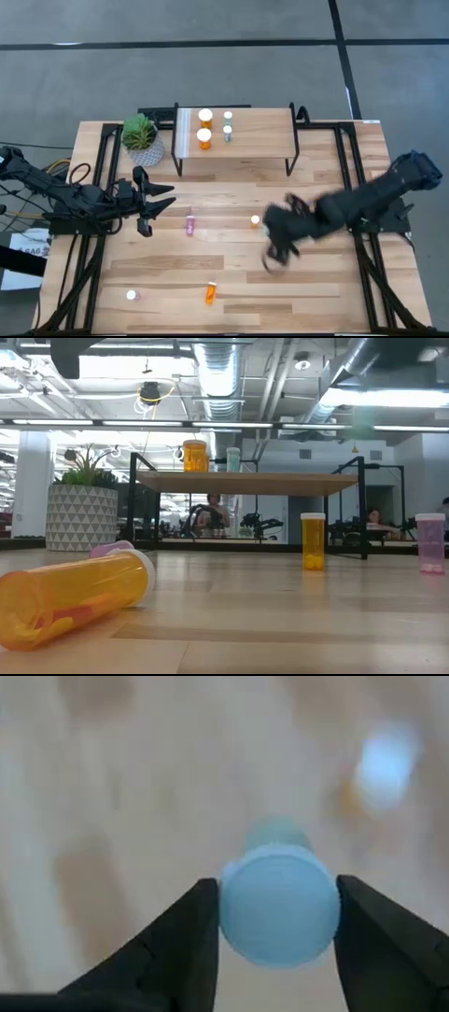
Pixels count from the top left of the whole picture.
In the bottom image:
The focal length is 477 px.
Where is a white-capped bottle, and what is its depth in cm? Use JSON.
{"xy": [278, 904], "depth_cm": 9.5}
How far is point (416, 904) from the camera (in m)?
0.282
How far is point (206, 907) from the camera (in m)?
0.089
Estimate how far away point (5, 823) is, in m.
0.303
